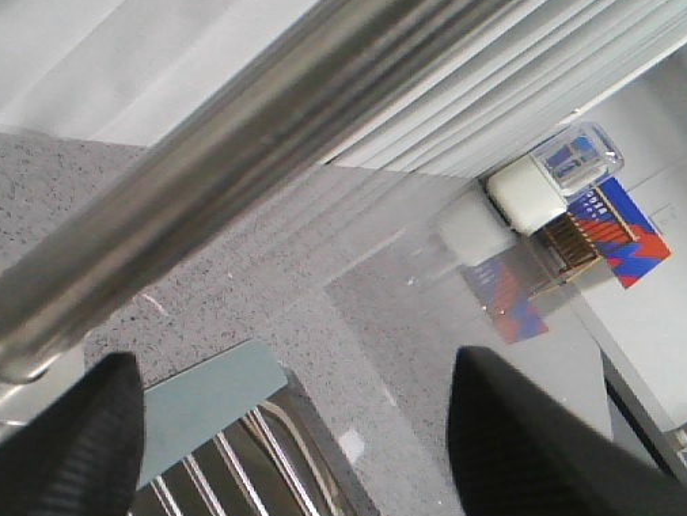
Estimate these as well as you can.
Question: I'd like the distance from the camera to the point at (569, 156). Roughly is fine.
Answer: 1859mm.

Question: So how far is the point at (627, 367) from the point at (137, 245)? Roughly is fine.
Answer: That's roughly 2361mm.

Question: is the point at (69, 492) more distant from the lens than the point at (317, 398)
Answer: no

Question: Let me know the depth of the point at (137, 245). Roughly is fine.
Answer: About 140mm.

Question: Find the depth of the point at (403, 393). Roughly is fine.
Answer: Maybe 609mm.

